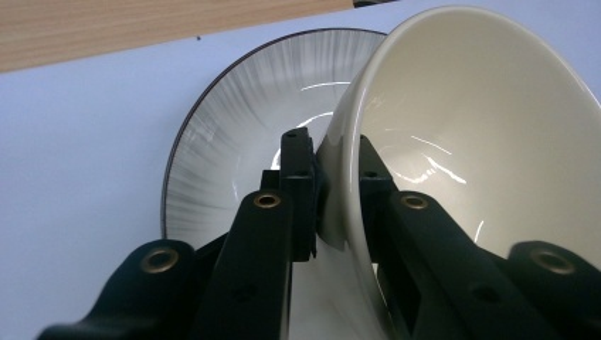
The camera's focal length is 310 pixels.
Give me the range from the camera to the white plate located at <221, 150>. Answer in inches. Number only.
5
